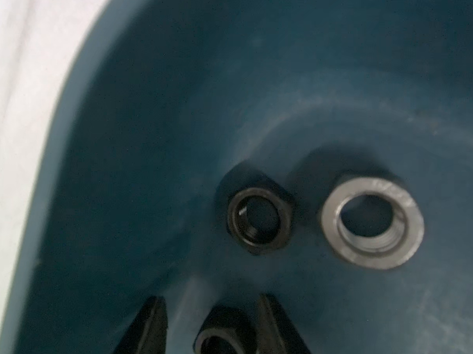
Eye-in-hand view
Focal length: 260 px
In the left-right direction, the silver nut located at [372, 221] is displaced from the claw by 4.9 cm right.
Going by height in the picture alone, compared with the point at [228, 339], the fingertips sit higher.
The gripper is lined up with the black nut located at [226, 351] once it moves 0.8 cm right and 1.4 cm down.
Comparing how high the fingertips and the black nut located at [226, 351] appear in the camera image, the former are higher.
